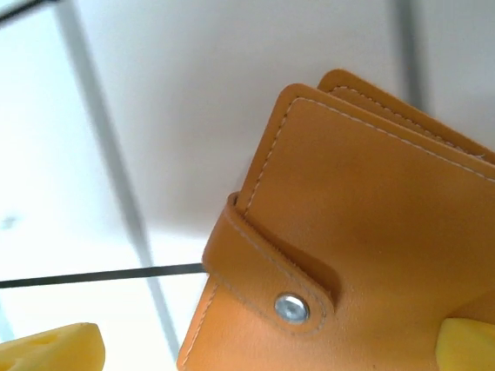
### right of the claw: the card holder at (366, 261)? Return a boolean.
True

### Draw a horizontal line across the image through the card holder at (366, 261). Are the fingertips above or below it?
Below.

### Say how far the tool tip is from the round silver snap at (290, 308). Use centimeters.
1.1 cm.

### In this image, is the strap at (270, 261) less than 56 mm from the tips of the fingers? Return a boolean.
True

